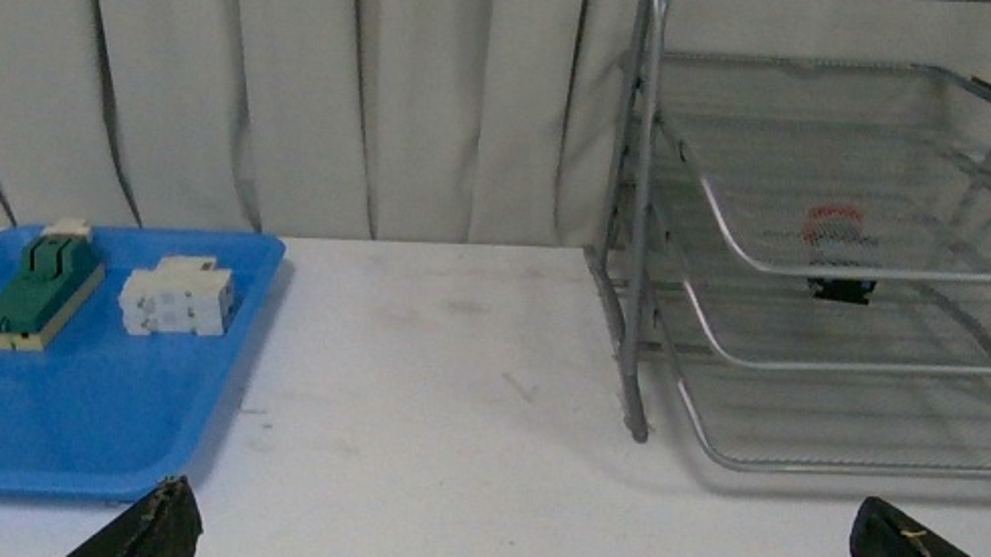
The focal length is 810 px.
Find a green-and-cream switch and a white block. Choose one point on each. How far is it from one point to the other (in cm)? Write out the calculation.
Green-and-cream switch: pixel (41, 287), depth ≈ 60.5 cm
White block: pixel (178, 295), depth ≈ 58.9 cm
Gap across the image ≈ 11.0 cm
Depth gap = 60.5 − 58.9 = 1.6 cm
Distance = √(gap across the image² + depth gap²) = √(11.0² + 1.6²) = 11.1 cm
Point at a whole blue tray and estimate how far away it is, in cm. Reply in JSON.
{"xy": [17, 370], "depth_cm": 57.0}
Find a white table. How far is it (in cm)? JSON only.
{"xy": [438, 489], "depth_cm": 47.8}
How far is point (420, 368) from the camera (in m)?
0.585
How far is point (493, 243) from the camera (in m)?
0.750
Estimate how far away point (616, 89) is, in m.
0.662
